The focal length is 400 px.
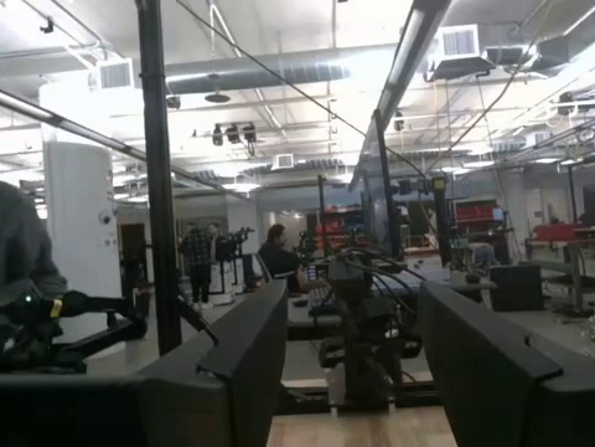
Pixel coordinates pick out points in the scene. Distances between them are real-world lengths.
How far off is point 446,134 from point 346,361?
187.45 inches

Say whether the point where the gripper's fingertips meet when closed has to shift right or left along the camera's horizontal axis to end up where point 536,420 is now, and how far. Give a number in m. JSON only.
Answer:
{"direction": "right", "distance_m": 0.020}

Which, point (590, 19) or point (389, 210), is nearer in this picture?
point (389, 210)

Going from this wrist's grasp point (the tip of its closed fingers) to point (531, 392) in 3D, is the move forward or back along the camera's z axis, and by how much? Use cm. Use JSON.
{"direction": "back", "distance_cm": 5.1}

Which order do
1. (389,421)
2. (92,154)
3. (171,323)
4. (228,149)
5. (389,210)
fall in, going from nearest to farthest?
(389,421) → (171,323) → (389,210) → (92,154) → (228,149)

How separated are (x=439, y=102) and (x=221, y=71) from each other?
2.796 m

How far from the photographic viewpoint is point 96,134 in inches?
182.64

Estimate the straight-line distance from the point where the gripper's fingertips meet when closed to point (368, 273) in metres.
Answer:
0.582

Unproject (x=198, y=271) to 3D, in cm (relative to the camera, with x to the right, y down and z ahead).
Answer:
(-129.8, 63.4, 538.3)

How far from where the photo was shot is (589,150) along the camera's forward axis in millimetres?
4552

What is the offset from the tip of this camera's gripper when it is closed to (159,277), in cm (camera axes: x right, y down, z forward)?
(-28.1, 8.5, 67.6)

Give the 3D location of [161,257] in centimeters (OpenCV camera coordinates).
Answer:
(-26.0, 6.6, 78.3)

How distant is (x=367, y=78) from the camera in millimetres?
3500

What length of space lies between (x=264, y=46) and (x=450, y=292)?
3.861m

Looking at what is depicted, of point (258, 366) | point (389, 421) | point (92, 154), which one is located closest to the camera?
point (258, 366)

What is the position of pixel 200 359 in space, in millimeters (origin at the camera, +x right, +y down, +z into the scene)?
(-15, 21, 64)

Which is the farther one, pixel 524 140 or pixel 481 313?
pixel 524 140

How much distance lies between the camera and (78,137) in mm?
4627

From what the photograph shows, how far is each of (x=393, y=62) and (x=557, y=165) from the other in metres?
2.887

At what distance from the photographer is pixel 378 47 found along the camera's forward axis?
327.3cm

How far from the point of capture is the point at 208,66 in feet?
10.960

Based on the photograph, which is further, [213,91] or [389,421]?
[213,91]

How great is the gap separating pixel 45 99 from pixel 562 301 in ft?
19.492

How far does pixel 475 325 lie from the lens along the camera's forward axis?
0.248 feet

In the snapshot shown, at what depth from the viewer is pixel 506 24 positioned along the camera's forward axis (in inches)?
134.43

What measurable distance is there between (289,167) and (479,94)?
8.023 feet

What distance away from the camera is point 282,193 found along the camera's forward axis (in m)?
5.309
